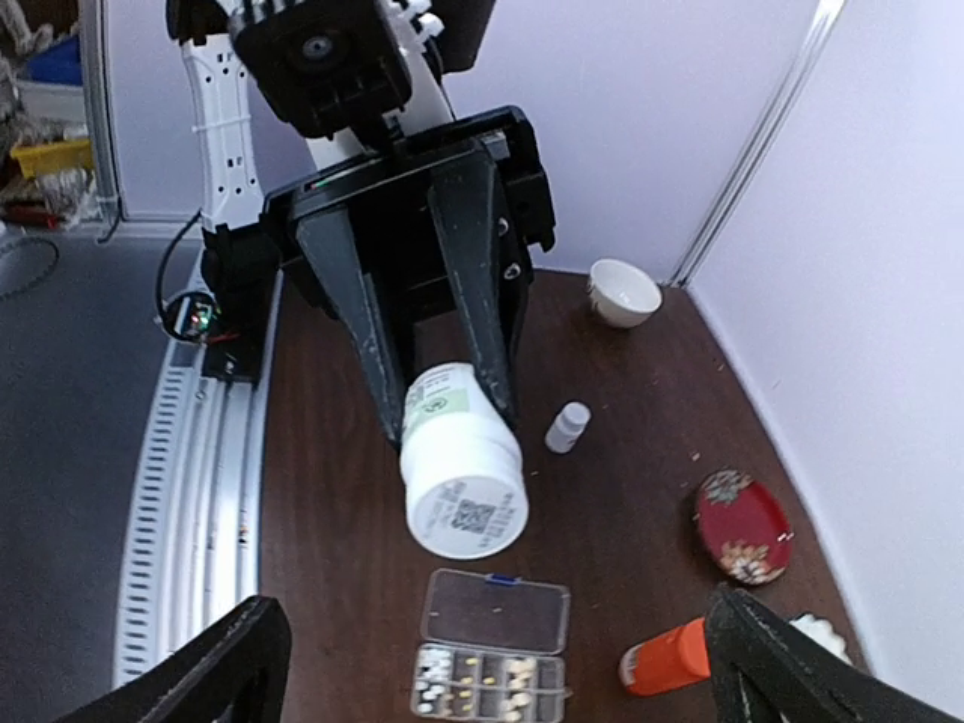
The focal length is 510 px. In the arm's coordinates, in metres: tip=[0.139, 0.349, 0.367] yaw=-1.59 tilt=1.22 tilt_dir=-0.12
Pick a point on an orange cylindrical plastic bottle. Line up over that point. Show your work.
Orange cylindrical plastic bottle: at (671, 661)
Going straight down, the gripper lands: below the picture
Error right in the picture ≈ 0.216 m
Error up in the picture ≈ 0.045 m
Picture right, in the arm's axes = (cos(yaw), sin(yaw)) = (cos(-1.59), sin(-1.59)) = (-0.019, -1.000)
Picture up, in the arm's axes = (-sin(yaw), cos(yaw)) = (1.000, -0.019)
Move = error right · picture right + error up · picture up = 0.216 · (-0.019, -1.000) + 0.045 · (1.000, -0.019) = (0.041, -0.217) m
Target = tip + move = (0.139, 0.349) + (0.041, -0.217) = (0.180, 0.132) m
Length of the move = √(0.041² + (-0.217)²) = 0.221 m
Lined up before moving (within 0.02 m)? 0.221 ≥ 0.02, so no
